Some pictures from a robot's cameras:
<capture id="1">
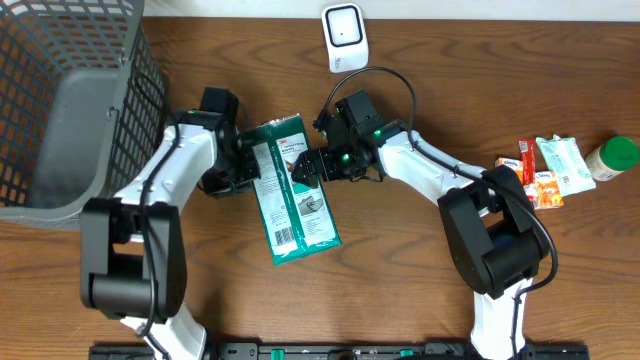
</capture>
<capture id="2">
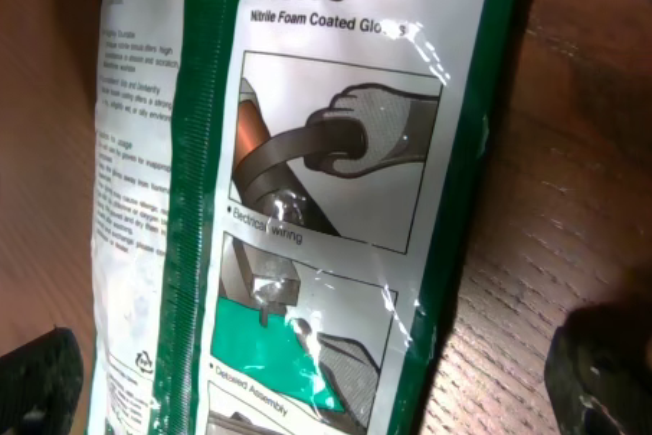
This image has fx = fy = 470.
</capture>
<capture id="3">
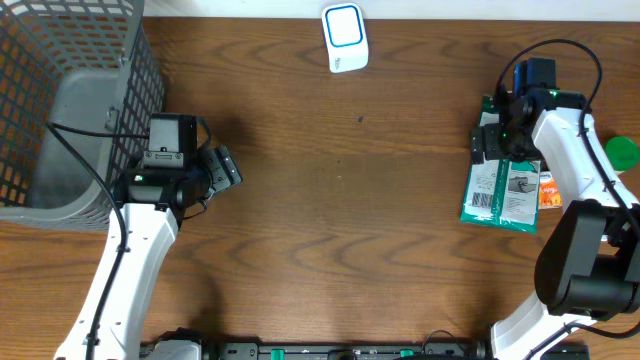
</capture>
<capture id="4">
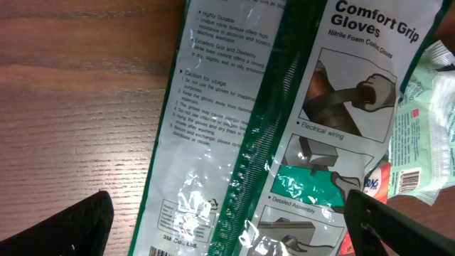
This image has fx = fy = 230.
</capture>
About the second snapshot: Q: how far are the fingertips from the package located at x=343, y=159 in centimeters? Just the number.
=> 4.7
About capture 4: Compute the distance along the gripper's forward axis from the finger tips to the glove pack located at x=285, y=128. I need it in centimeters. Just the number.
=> 4.5
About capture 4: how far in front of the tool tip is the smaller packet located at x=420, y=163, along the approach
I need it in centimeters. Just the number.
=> 7.5
